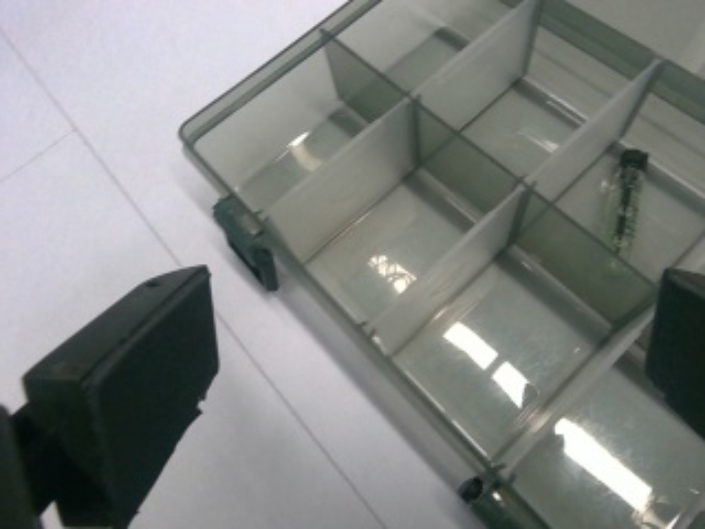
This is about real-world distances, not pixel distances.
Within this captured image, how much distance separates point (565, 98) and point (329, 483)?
0.17 metres

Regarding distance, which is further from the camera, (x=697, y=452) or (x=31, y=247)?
(x=31, y=247)

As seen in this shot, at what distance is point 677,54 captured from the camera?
190 mm

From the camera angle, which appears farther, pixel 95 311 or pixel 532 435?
pixel 95 311

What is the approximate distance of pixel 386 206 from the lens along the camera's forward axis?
0.19 metres

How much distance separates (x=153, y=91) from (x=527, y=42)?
0.559 feet

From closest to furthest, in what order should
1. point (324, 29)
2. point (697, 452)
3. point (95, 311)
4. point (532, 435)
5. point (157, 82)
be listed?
point (532, 435) < point (697, 452) < point (324, 29) < point (95, 311) < point (157, 82)

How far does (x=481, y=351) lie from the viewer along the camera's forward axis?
15.9 centimetres

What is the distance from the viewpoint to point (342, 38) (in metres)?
0.19

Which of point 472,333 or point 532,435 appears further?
point 472,333

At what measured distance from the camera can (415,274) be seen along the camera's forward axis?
0.17m

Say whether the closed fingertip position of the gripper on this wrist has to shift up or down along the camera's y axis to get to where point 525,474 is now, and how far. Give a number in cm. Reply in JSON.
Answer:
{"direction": "down", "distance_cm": 5.9}

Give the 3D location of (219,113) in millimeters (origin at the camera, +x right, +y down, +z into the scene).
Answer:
(-46, -52, 169)

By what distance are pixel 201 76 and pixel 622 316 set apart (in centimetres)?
20.8

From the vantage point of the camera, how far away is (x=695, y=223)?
0.16m

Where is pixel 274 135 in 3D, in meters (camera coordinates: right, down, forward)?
(-0.031, -0.052, 0.196)

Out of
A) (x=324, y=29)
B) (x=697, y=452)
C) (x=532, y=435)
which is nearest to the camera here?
(x=532, y=435)

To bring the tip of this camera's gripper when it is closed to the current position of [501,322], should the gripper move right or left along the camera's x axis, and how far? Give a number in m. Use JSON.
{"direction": "right", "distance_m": 0.034}

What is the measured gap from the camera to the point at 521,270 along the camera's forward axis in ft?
0.55

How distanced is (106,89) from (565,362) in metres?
0.24

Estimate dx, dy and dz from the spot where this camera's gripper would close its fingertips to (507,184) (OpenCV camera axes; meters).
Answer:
(0.030, -0.031, 0.031)

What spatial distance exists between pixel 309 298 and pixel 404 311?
5.1cm

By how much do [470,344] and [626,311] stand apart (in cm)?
5.0

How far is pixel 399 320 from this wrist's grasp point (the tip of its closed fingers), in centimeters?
3.0

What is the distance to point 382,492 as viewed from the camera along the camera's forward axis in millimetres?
150

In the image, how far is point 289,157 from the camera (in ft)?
0.67

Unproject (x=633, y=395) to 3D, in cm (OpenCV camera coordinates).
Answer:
(8.9, 4.2, 14.6)
